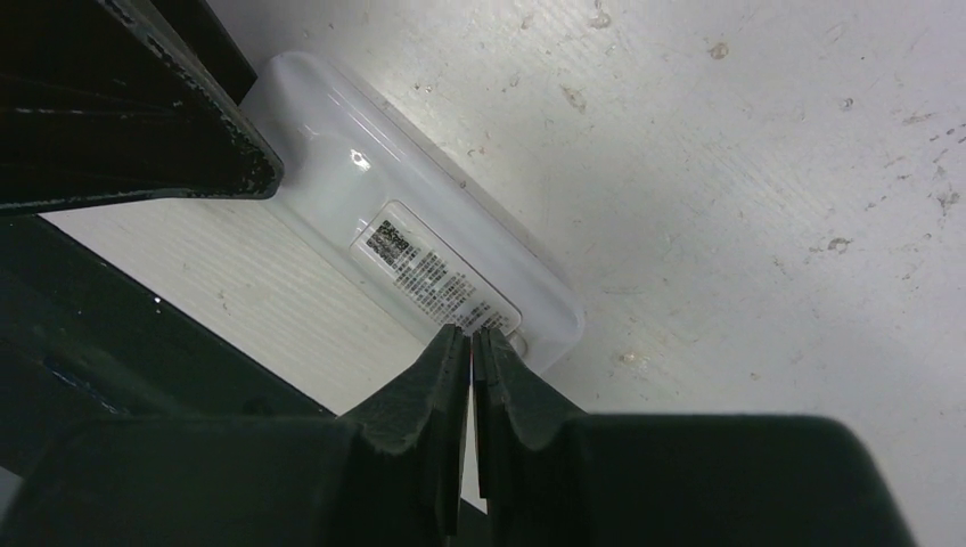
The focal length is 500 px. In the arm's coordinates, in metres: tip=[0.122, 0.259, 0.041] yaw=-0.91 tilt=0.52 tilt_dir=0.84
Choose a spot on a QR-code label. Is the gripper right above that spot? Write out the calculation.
QR-code label: at (444, 287)
Going straight down, the gripper lands at: (473, 316)
Offset right in the image: about -0.009 m
Offset up in the image: about 0.010 m
Image right, in the arm's axes = (cos(yaw), sin(yaw)) = (cos(-0.91), sin(-0.91)) = (0.614, -0.790)
Image up, in the arm's axes = (-sin(yaw), cos(yaw)) = (0.790, 0.614)
Move = offset right * image right + offset up * image up = -0.009 * (0.614, -0.790) + 0.010 * (0.790, 0.614) = (0.002, 0.013) m
Target = tip + move = (0.122, 0.259) + (0.002, 0.013) = (0.124, 0.272) m
Distance to move = sqrt(0.002^2 + 0.013^2) = 0.013 m
Lined up (within 0.02 m)? 0.013 < 0.02, so yes
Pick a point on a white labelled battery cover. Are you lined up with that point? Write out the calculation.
White labelled battery cover: at (367, 199)
Going straight down, the gripper lands at: (473, 316)
Offset right in the image: about -0.033 m
Offset up in the image: about 0.037 m
Image right, in the arm's axes = (cos(yaw), sin(yaw)) = (cos(-0.91), sin(-0.91)) = (0.614, -0.790)
Image up, in the arm's axes = (-sin(yaw), cos(yaw)) = (0.790, 0.614)
Move = offset right * image right + offset up * image up = -0.033 * (0.614, -0.790) + 0.037 * (0.790, 0.614) = (0.009, 0.049) m
Target = tip + move = (0.122, 0.259) + (0.009, 0.049) = (0.131, 0.308) m
Distance to move = sqrt(0.009^2 + 0.049^2) = 0.050 m
Lined up (within 0.02 m)? 0.050 >= 0.02, so no
